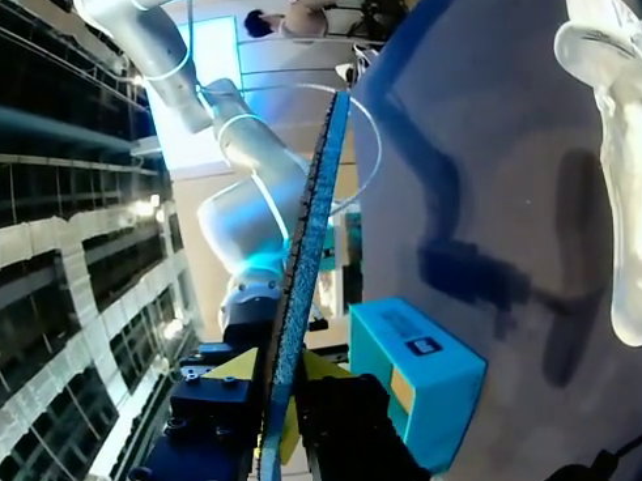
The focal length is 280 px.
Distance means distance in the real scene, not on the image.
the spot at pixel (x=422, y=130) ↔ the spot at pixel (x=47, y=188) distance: 5.20 m
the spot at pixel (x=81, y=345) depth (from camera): 3.06 m
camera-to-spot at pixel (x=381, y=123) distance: 0.70 m
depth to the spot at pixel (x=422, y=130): 0.51 m
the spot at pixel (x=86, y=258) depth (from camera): 3.67 m
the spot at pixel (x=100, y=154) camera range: 4.21 m
